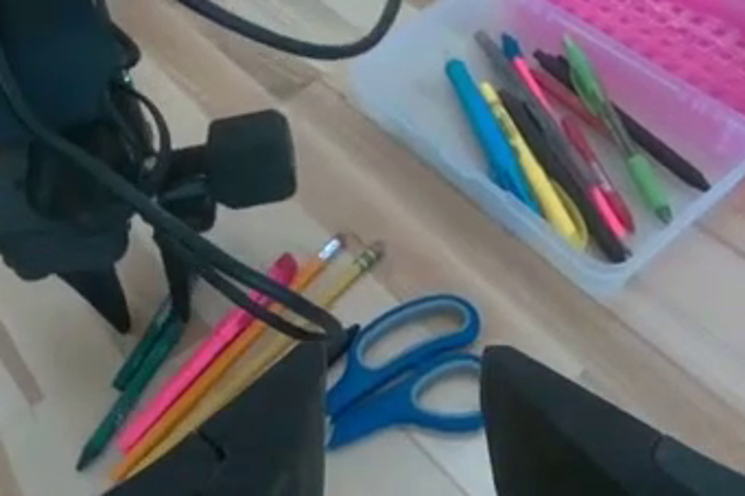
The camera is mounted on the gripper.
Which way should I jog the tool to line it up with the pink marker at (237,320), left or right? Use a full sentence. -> With respect to the fingers, the pink marker at (237,320) is located on the left.
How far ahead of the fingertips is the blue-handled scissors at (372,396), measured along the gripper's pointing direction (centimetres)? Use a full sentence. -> Only counting the approach direction, the blue-handled scissors at (372,396) is forward of the fingertip plane by 20.7 centimetres.
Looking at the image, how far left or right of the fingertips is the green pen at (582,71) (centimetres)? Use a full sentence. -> Measured left/right from the fingertips, the green pen at (582,71) sits 13.9 centimetres to the right.
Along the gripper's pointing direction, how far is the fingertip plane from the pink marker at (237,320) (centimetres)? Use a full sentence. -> For the fingertips to be even with the pink marker at (237,320), the arm must advance 24.7 centimetres.
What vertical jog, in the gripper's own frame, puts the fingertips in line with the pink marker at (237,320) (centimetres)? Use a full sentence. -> For the arm to point straight at the pink marker at (237,320), its up/down shift in the gripper's frame is 11.4 centimetres down.
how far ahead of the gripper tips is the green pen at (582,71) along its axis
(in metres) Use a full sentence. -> In the pointing direction, the distance still to close between the jaws and the green pen at (582,71) is 0.349 metres.
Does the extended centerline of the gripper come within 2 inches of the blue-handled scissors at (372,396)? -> no
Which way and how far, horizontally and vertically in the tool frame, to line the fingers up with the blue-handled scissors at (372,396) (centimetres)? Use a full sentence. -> The in-plane displacement from the gripper axis to the blue-handled scissors at (372,396) amounts to 0.6 centimetres to the right and 13.5 centimetres down.
